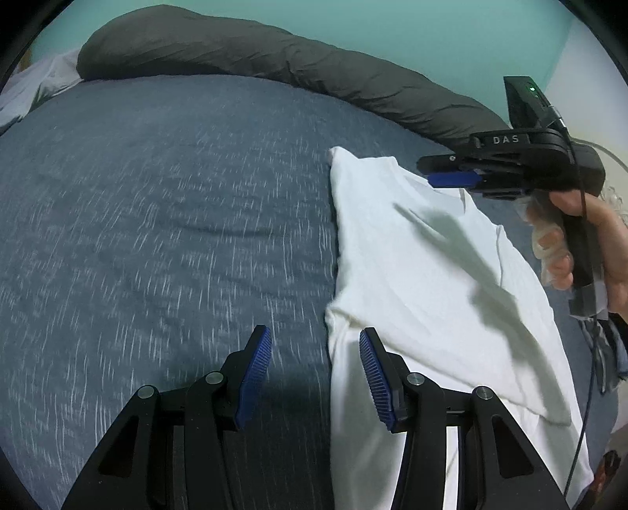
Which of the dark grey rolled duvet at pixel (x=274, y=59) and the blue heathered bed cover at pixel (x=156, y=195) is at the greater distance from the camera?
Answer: The dark grey rolled duvet
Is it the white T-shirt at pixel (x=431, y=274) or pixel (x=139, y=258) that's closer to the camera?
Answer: Pixel (x=139, y=258)
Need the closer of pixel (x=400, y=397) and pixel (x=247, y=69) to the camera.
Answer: Pixel (x=400, y=397)
